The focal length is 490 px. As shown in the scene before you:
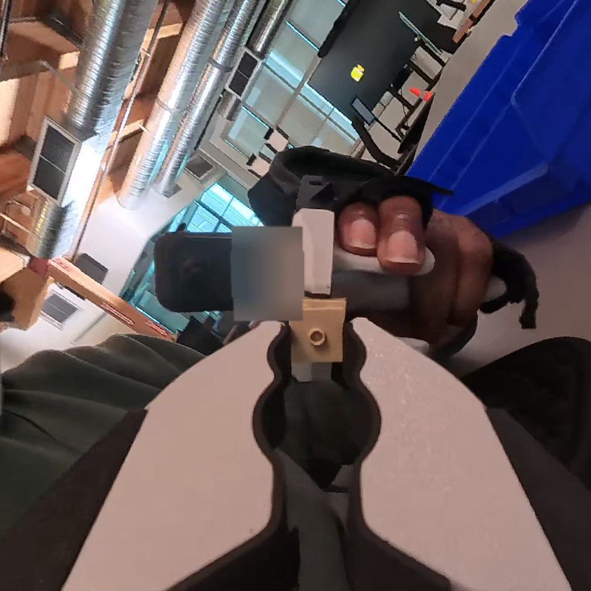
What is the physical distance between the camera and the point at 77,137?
407.0cm

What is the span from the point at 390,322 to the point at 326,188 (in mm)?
79

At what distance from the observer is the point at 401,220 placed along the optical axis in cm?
20.4

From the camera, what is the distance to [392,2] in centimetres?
507.1

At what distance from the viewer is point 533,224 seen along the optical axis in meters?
0.435

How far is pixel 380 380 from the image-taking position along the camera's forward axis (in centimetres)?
10.1

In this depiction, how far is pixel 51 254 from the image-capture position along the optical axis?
488.0 cm

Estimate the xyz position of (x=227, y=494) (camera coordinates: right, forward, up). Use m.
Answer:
(-0.011, 0.074, -0.032)

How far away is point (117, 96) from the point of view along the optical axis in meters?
4.214

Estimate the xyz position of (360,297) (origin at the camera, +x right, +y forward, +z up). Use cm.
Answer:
(3.3, 24.4, -0.4)

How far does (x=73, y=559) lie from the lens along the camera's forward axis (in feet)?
0.212
